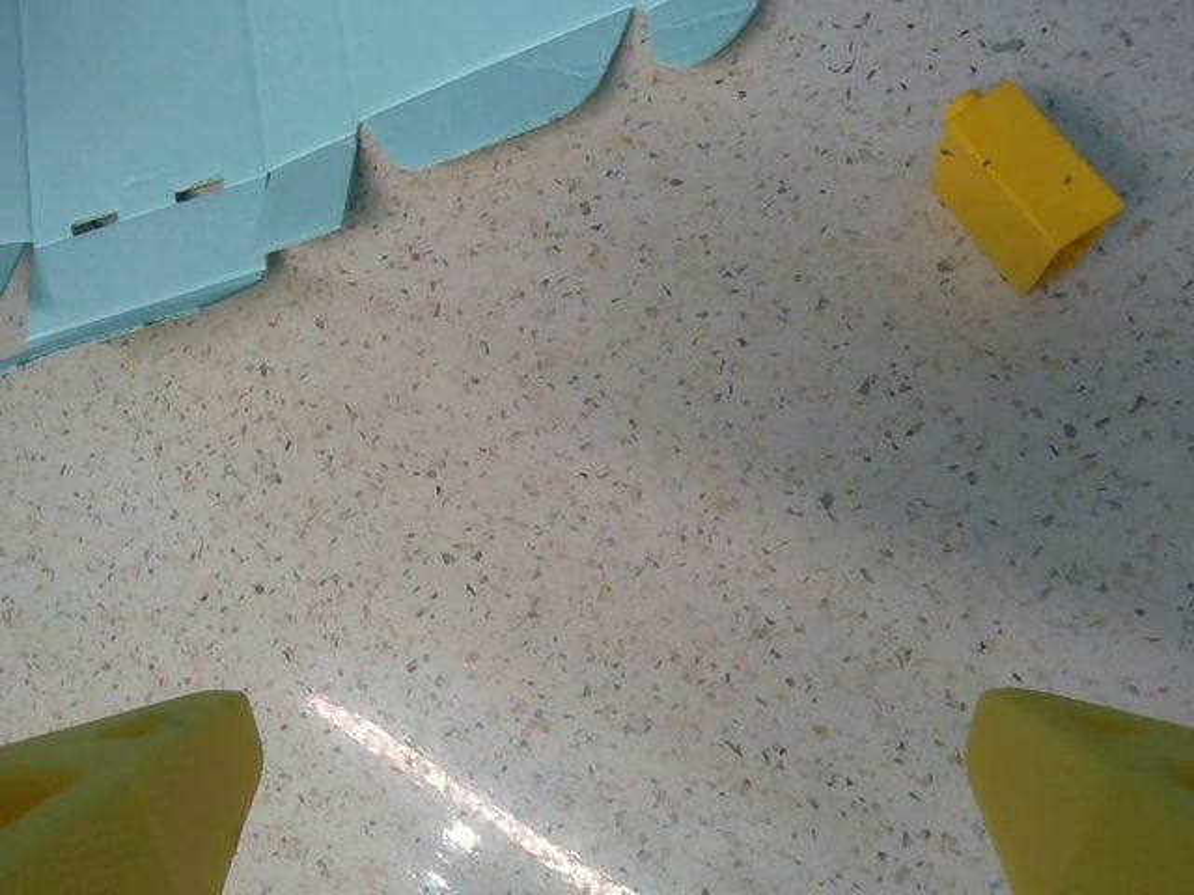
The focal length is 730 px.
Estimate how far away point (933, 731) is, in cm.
17.5
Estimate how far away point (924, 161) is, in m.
0.193
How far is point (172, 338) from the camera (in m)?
0.265
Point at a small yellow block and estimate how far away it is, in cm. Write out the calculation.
Position in the image: (1021, 191)
Opposite edges: (948, 113), (1079, 256)
Span in the image = √((1079 - 948)² + (256 - 113)²) = 194 px
Physical span ≈ 4.5 cm
Distance from the camera = focal length × physical span / span in the image = 730 × 4.5 / 194 = 16.9 cm
